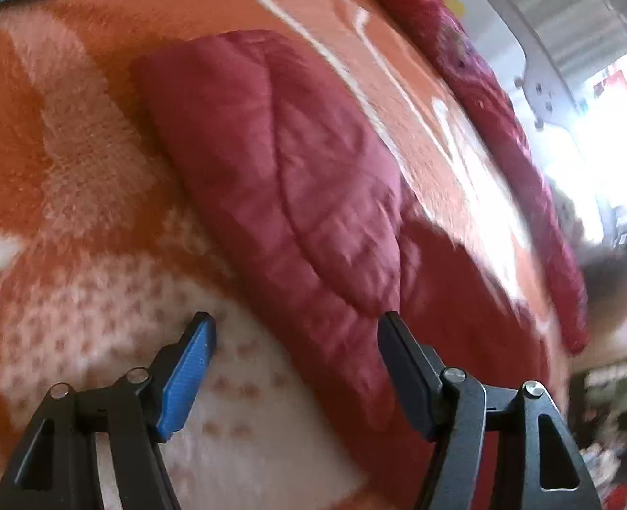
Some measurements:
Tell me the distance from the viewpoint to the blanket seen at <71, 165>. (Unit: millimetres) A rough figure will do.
74mm
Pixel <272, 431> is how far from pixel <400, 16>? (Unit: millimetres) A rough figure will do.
795mm
